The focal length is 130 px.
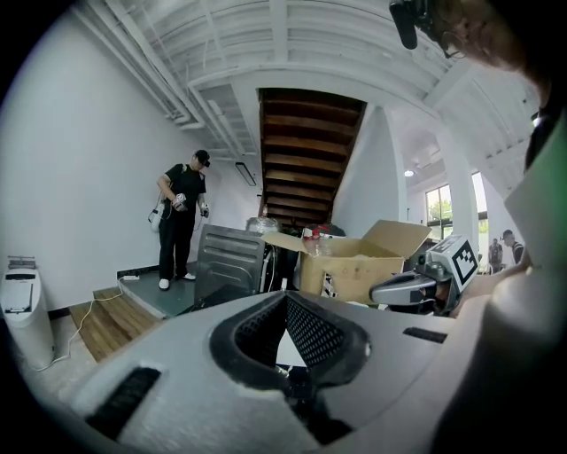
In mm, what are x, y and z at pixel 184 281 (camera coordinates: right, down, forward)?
(-1407, 787, 1555)

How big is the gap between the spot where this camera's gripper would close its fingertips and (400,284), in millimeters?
189

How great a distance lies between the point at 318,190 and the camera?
92.46 inches

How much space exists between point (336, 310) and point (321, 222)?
9.378 feet

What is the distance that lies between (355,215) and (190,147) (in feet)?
9.539

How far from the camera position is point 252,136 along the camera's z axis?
1953 mm

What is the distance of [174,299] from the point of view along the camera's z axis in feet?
3.593

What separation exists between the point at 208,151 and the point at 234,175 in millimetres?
1221

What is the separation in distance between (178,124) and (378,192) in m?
2.893

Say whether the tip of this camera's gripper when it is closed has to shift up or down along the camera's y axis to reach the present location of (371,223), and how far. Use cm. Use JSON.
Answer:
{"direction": "up", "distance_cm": 8.4}

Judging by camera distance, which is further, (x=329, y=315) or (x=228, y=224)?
(x=228, y=224)

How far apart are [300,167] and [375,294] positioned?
2.029 m

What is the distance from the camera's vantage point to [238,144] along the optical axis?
7.038ft

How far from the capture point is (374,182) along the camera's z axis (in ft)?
4.078

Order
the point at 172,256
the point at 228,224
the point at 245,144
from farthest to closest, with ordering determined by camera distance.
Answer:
1. the point at 228,224
2. the point at 245,144
3. the point at 172,256

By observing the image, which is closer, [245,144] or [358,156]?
[358,156]

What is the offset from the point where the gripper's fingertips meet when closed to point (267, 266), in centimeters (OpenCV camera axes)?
(-12.2, 22.7, 78.9)

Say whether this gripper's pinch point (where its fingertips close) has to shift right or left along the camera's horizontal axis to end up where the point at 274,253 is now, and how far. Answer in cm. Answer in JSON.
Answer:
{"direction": "left", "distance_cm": 8.0}

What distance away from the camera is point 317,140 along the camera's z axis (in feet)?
5.501

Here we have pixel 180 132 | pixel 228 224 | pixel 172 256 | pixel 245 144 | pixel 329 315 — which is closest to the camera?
pixel 329 315

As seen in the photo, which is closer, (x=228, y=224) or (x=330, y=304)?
(x=330, y=304)

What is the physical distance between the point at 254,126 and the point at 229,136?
0.572 m

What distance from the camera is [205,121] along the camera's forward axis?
1503 mm

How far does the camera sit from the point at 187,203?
142.5 cm

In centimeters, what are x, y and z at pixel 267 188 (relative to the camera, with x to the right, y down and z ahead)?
(-30.0, -68.8, 238.7)

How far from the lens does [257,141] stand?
205.5cm

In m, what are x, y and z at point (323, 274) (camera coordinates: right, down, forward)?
(0.193, 0.238, 0.620)
